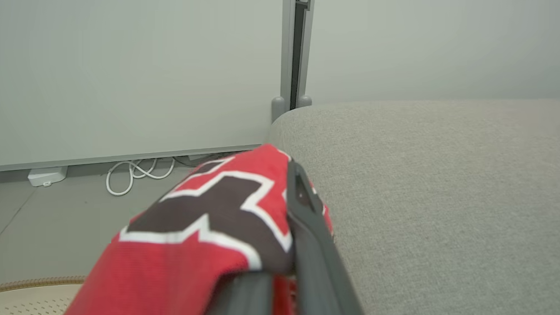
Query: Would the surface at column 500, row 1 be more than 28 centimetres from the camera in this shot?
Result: yep
